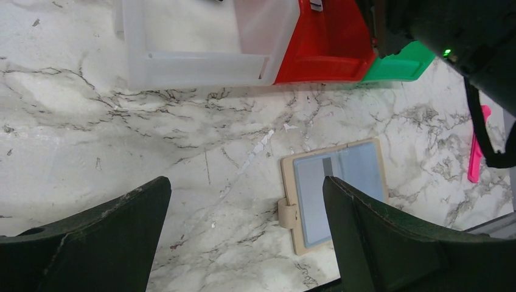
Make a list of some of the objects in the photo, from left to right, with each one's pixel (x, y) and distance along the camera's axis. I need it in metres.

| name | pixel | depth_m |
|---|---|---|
| white plastic bin | [170, 44] | 0.222 |
| red plastic bin | [332, 44] | 0.313 |
| beige framed board | [360, 164] | 0.329 |

